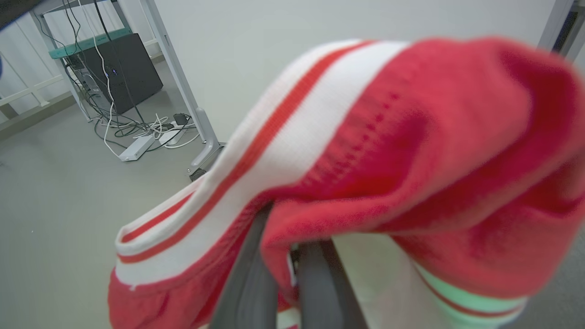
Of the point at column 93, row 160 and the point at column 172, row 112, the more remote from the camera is the point at column 172, row 112.
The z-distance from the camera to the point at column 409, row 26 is 1.6 ft.
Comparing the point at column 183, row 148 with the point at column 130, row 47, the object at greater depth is the point at column 130, row 47.
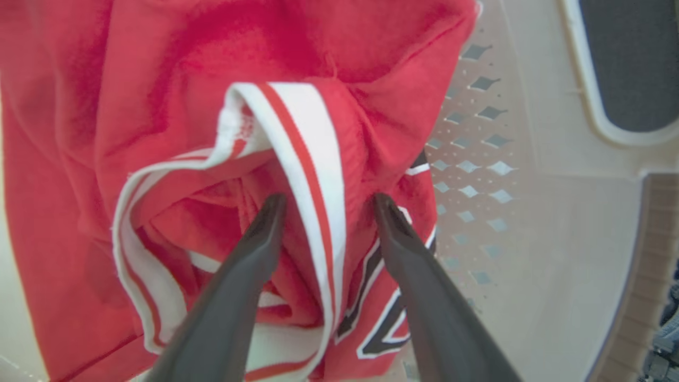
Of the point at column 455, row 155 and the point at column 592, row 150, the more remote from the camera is the point at column 455, row 155.
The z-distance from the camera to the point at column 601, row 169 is 0.3 ft.
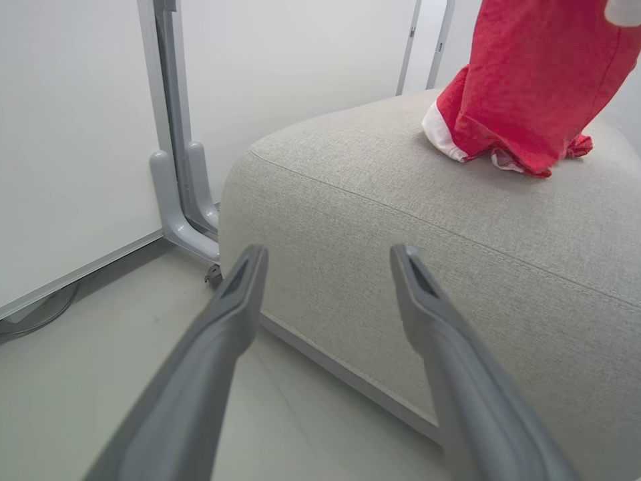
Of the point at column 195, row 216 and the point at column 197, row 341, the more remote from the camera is the point at column 195, row 216.
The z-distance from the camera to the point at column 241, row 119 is 2.5 ft.
